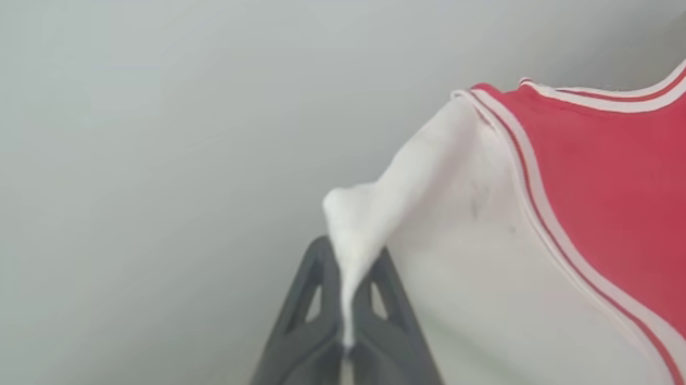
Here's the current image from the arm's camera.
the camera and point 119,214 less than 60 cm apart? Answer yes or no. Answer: yes
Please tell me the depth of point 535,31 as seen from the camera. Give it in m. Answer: That's 0.532 m.
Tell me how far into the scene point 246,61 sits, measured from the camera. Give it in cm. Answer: It's 42.4 cm away.
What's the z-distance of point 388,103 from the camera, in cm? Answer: 50.0 cm.
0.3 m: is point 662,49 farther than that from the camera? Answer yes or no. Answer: yes
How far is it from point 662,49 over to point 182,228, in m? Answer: Around 0.588 m, point to point.
